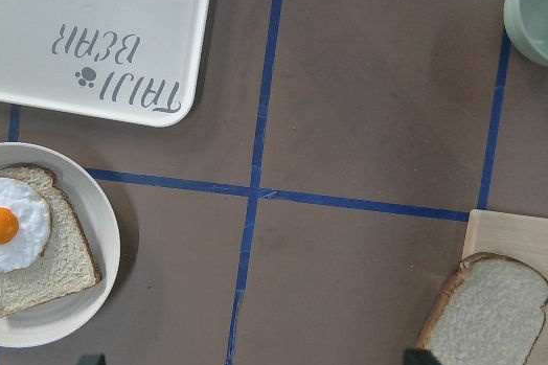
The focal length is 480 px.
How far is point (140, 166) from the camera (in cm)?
48.8
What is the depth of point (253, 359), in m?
0.506
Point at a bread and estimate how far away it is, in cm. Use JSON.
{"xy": [65, 270], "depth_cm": 47.5}
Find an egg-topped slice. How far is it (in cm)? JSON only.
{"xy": [0, 218], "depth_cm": 45.6}
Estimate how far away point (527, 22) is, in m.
0.469
